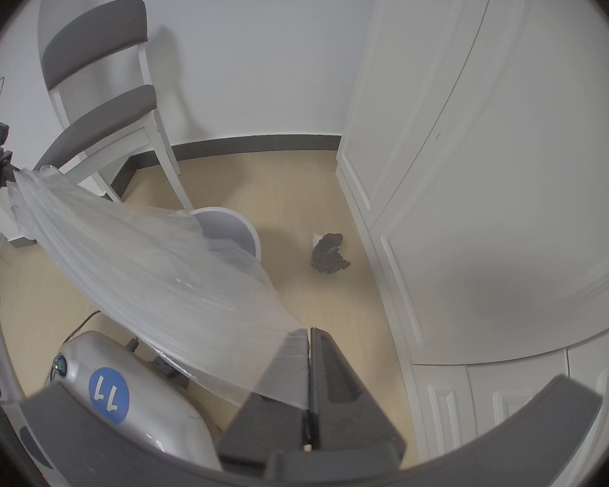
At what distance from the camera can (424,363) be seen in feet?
1.061

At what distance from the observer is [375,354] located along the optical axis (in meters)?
0.453

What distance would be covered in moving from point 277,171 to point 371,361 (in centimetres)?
82.2

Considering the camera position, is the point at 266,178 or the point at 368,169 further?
the point at 266,178

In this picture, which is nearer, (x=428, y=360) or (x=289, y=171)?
(x=428, y=360)

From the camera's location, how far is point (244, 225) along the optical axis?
0.348 meters

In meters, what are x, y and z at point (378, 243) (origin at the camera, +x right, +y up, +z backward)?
(0.217, -0.002, -0.506)

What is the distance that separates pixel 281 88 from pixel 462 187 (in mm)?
768

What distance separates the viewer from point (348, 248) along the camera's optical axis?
2.056 feet

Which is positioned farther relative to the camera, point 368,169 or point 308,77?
point 308,77

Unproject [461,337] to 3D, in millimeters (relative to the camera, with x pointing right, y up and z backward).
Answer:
(279, -169, -237)

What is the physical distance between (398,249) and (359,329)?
10.05 inches

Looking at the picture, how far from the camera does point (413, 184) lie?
338 mm

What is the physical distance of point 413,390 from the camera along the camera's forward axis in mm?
359

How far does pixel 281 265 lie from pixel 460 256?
46.6 cm

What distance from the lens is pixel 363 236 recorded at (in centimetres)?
62.0

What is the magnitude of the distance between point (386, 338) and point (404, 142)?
52.8cm

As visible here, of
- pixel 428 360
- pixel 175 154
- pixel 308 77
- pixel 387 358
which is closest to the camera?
pixel 428 360

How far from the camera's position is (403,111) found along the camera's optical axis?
31.5 cm

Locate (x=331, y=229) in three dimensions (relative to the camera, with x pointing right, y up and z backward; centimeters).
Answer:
(10.1, 5.3, -65.9)

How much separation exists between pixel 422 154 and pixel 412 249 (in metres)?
0.201

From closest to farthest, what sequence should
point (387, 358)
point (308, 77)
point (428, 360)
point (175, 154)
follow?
1. point (428, 360)
2. point (387, 358)
3. point (308, 77)
4. point (175, 154)

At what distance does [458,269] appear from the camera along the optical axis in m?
0.251
